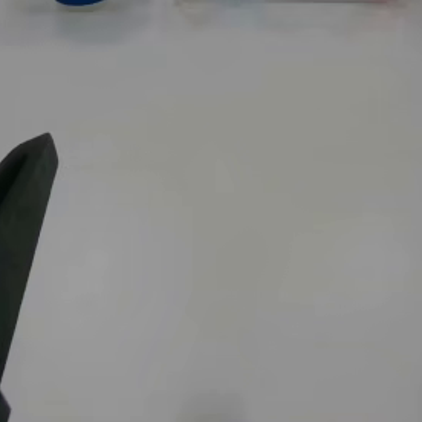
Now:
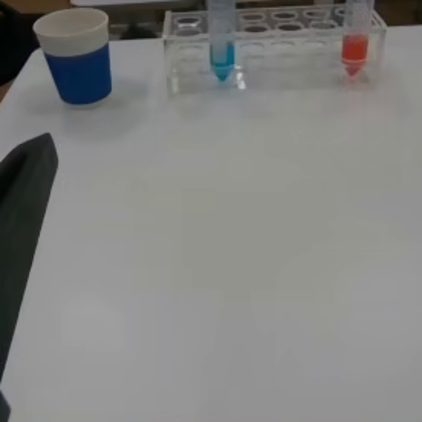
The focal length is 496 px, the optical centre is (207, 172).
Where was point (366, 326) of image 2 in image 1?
[388, 250]
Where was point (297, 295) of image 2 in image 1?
[310, 214]
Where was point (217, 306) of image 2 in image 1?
[220, 221]
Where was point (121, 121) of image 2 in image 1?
[120, 26]
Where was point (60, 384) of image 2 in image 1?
[36, 294]
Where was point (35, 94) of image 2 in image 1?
out of view
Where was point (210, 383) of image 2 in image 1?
[208, 301]
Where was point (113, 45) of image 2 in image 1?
out of view
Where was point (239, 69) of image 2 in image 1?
out of view
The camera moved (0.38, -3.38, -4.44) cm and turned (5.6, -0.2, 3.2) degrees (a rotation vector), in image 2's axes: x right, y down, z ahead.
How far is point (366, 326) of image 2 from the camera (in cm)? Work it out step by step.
Same point in image 1: (388, 250)
Lens distortion: small
With the camera's turn undone = (388, 250) rotated by (-5.6, 0.2, -3.2) degrees = (399, 290)
Disparity in y = 290 - 326 = -36 px
Pixels from centre = 290 - 172 = 118 px
Depth = (focal length * move down - pixels from centre * move ahead) / disparity = (496 * (-3.38) - 118 * (-4.44)) / (-36) = (-1676.48 - (-523.92)) / (-36) = -1152.56 / (-36) = 32.0 cm
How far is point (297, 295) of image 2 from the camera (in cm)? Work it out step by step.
Same point in image 1: (310, 214)
Lens distortion: small
With the camera's turn undone = (310, 214) rotated by (-5.6, 0.2, -3.2) degrees = (317, 257)
Disparity in y = 257 - 295 = -38 px
Pixels from centre = 257 - 172 = 85 px
Depth = (focal length * move down - pixels from centre * move ahead) / disparity = (496 * (-3.38) - 85 * (-4.44)) / (-38) = (-1676.48 - (-377.4)) / (-38) = -1299.08 / (-38) = 34.2 cm
